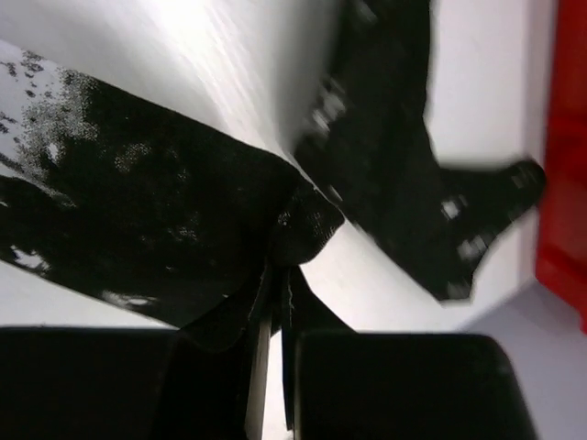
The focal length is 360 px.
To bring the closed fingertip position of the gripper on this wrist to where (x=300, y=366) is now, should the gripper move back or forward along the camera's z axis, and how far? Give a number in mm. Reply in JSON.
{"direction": "back", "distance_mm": 117}

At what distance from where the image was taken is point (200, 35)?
0.166 m

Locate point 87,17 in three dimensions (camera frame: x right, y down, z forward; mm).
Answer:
(-86, -87, 148)

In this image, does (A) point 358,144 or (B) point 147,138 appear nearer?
(B) point 147,138

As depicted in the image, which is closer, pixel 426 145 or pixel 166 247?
pixel 166 247

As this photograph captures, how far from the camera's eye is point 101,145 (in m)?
0.142

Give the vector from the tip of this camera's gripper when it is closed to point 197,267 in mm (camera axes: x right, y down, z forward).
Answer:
(-36, 2, 9)

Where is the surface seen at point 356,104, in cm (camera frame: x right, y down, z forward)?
(3.5, -6.9, 20.3)

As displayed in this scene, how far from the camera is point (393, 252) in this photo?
0.278 metres

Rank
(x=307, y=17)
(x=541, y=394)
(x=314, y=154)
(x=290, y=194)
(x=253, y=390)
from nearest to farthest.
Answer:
(x=253, y=390) < (x=290, y=194) < (x=307, y=17) < (x=314, y=154) < (x=541, y=394)

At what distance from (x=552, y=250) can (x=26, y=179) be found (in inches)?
16.20

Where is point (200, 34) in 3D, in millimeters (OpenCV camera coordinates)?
(-44, -89, 166)

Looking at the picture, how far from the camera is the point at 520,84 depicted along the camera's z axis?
25.1 centimetres

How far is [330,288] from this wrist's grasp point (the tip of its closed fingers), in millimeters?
141

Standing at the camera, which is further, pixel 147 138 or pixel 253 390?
pixel 147 138

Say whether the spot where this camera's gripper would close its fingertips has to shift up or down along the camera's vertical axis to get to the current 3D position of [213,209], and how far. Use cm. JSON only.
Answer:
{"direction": "up", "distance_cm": 2.3}

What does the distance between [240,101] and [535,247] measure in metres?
0.336

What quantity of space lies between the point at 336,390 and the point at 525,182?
1.043ft

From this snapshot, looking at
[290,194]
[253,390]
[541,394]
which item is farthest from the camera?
[541,394]

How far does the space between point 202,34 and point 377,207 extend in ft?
0.492

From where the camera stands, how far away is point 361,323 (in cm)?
31.9

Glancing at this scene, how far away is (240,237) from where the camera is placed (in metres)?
0.145

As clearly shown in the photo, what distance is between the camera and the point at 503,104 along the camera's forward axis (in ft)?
0.835

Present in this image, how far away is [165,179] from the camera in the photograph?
0.147 metres

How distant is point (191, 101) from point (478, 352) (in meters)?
0.177

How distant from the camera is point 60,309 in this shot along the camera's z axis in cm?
20.8

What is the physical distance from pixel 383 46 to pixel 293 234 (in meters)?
0.125
